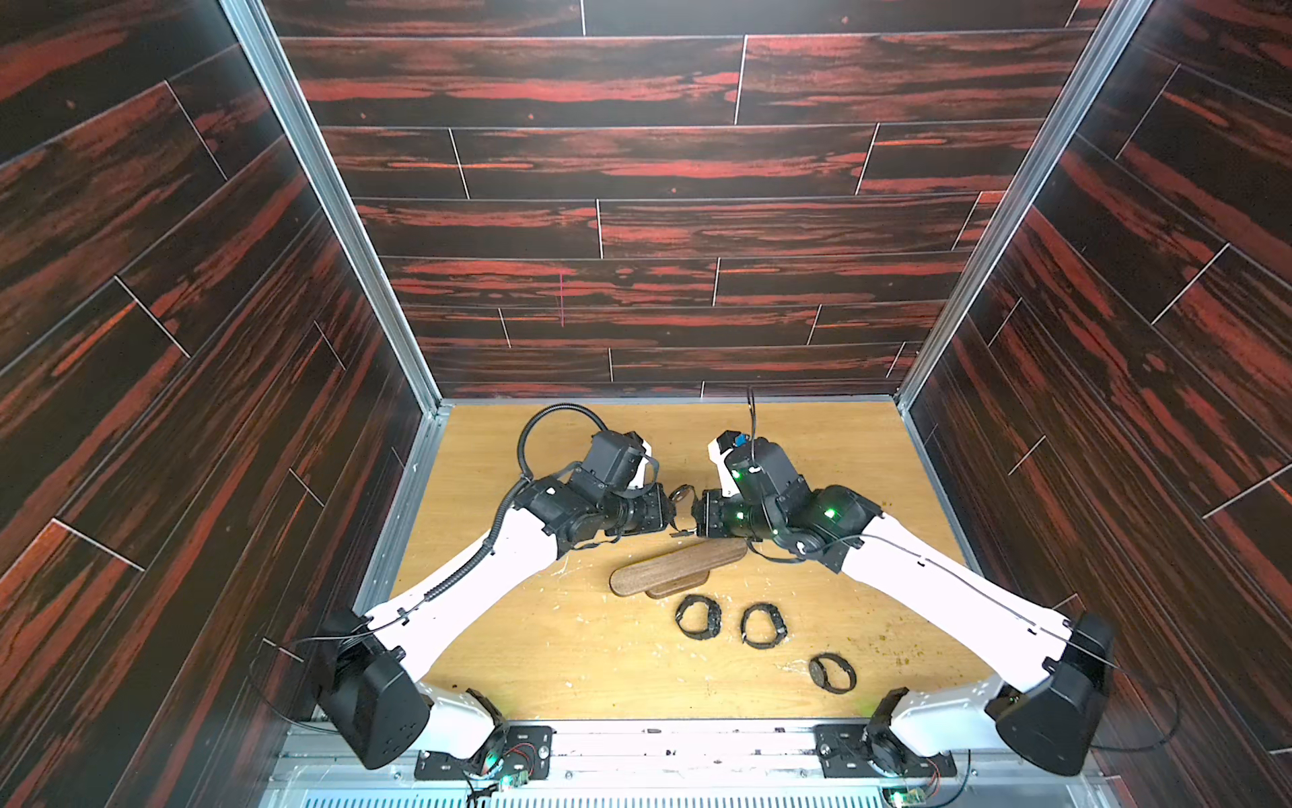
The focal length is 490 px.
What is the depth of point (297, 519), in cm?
79.0
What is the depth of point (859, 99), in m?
0.749
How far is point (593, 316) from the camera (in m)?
1.046
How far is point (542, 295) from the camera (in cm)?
100.2
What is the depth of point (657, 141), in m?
0.786
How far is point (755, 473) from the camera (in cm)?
55.3
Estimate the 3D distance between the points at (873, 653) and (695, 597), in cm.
31.8
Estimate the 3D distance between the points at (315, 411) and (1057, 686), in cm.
101.8
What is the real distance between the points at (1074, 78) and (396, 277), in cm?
118.2
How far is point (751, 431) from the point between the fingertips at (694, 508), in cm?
16.4
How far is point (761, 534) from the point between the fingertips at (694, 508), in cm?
17.5
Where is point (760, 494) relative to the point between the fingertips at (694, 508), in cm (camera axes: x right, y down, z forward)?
5.6, -4.0, -19.5
